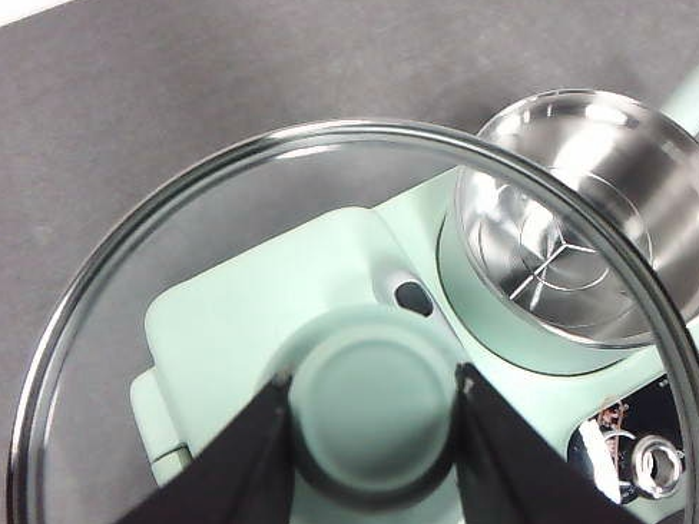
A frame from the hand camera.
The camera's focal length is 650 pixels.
From where the picture was taken, the mint-green steamer at (593, 219) is about 16.4 cm away.
The picture puts the surface at (249, 36) at a depth of 56.6 cm.
Straight-line distance, the mint-green steamer at (593, 219) to the surface at (487, 391): 7.6 cm.
